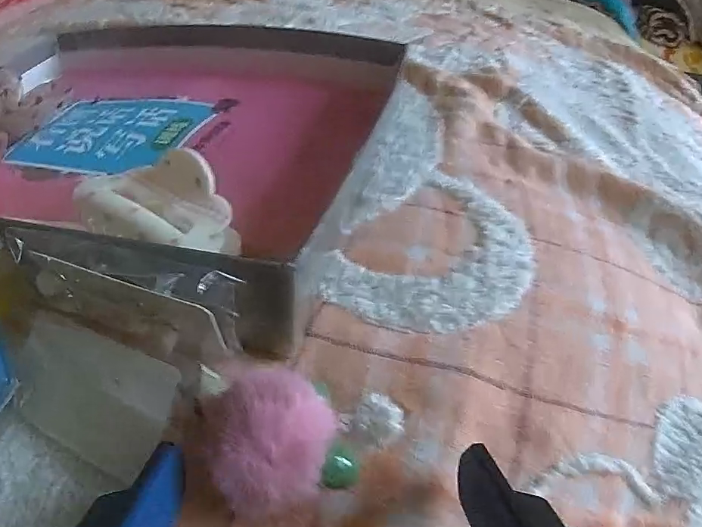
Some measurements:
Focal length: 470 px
How far back from the lens is the green bead at pixel column 341, row 469? Roughly is fine. Tell me briefly. Roughly 12 centimeters.
Would a ruler show the pink pompom at pixel column 270, row 428 as wider than 2 centimeters? Return a boolean. true
Depth comparison between the peach blanket at pixel column 568, row 278 and the pink pompom at pixel column 270, row 428: which is farther? Tell me briefly. Farther: the peach blanket
